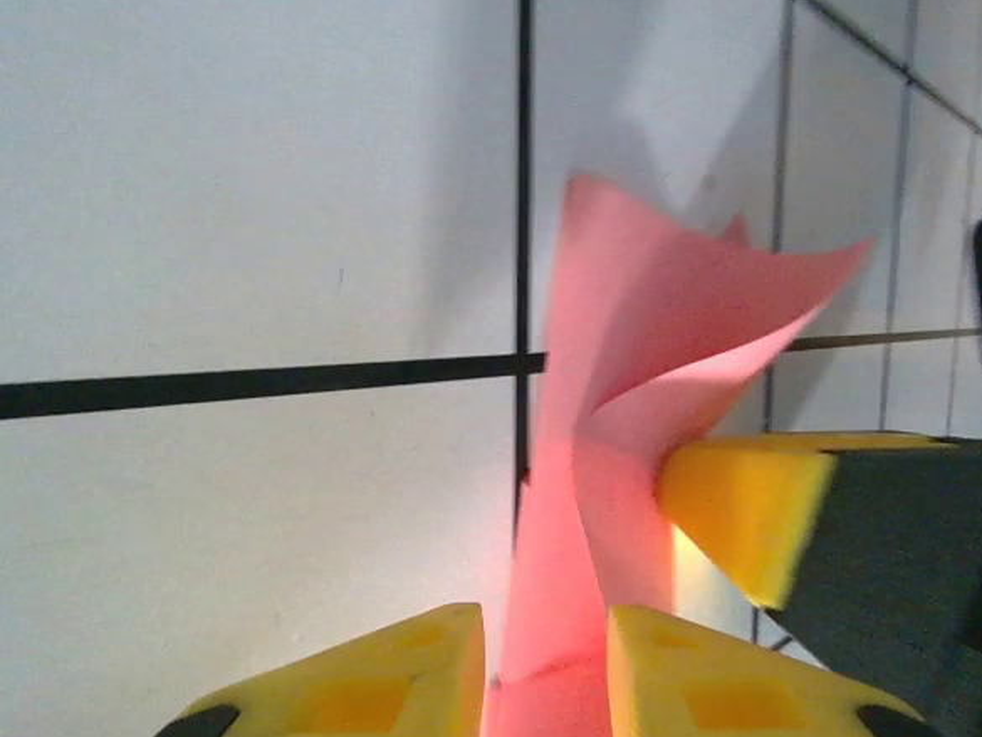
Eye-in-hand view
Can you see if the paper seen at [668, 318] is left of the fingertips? no
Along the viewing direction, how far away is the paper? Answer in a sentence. That's 15.2 cm.
